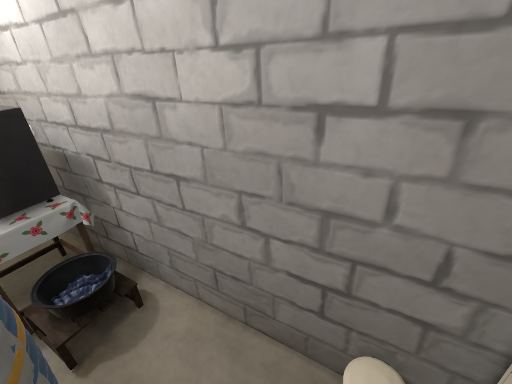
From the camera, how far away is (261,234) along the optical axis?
126.3cm

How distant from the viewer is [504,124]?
64.2 cm

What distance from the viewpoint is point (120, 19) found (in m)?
1.136

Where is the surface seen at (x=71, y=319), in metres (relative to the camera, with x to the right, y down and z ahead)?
(-1.111, 0.767, 1.563)

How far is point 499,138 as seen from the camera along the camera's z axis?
2.164 feet

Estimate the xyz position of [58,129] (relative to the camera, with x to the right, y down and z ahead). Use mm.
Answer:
(-1434, -454, 1886)

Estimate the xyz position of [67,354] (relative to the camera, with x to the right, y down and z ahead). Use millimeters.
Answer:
(-1071, 923, 1476)

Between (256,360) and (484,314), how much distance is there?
3.756 ft

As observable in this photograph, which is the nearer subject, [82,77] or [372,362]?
[372,362]

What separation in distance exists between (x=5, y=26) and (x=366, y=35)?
2.215 meters

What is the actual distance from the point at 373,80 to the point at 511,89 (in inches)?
12.07

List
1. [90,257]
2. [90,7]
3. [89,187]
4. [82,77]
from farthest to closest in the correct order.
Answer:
1. [89,187]
2. [90,257]
3. [82,77]
4. [90,7]

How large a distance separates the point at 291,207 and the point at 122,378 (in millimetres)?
1384

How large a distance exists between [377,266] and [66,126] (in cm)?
209.4

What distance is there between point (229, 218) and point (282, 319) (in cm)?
66.9

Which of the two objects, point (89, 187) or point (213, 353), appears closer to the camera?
point (213, 353)

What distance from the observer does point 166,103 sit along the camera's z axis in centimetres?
120.8

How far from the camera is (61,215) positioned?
5.645ft

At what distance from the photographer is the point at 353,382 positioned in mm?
1050

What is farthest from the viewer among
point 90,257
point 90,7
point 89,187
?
point 89,187

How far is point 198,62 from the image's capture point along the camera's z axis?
102.5cm

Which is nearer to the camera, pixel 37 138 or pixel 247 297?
pixel 247 297

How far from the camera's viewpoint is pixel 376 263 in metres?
0.998
